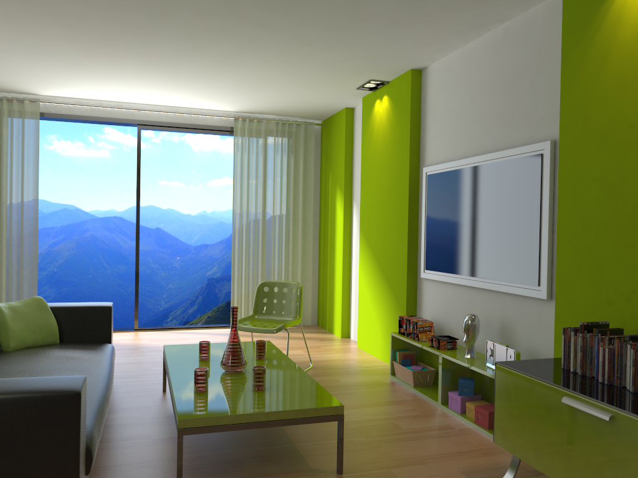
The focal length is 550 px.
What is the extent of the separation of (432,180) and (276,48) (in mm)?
1628

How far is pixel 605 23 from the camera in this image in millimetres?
2765

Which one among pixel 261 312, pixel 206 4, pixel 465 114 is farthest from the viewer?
pixel 261 312

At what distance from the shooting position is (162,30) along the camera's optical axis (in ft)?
13.0

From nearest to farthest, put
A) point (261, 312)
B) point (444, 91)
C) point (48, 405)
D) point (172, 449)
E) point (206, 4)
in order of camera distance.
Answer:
point (48, 405) → point (172, 449) → point (206, 4) → point (444, 91) → point (261, 312)

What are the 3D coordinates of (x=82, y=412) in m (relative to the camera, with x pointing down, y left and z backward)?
(0.65, 0.89, -2.07)

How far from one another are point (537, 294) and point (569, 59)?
135cm

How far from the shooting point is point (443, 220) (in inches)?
171

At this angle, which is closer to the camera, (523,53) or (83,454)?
(83,454)

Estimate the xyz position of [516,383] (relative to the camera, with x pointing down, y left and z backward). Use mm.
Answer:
(680, -925, -2593)

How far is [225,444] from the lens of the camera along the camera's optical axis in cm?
313

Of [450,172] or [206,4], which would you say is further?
[450,172]

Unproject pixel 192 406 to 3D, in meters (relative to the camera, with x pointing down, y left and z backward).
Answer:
(0.82, 0.62, -2.70)

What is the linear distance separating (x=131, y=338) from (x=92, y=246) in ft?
21.9

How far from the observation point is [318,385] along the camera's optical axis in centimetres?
312

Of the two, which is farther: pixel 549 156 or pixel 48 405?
pixel 549 156

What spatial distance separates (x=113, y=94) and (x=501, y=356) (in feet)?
15.5

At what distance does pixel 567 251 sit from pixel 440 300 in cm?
155

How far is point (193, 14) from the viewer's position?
364 cm

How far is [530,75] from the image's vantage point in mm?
3449

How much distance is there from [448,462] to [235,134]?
481cm

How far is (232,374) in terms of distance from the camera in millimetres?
3307

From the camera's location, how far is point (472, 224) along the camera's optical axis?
3.97 m
